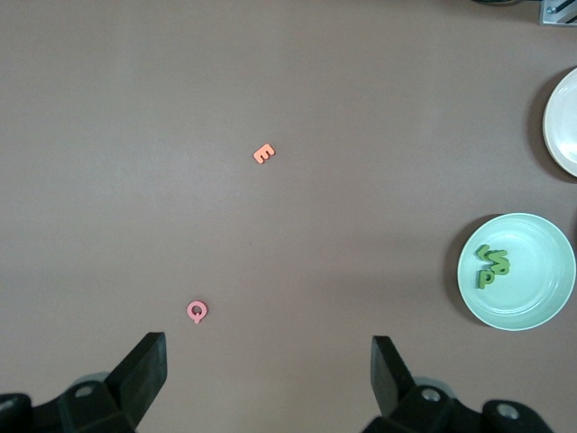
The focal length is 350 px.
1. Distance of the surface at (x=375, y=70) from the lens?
58.6 cm, roughly.
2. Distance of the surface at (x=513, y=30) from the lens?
58.3 cm, roughly.
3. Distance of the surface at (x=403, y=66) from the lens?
58.5 cm, roughly.
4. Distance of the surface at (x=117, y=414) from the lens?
9.1 cm, roughly.
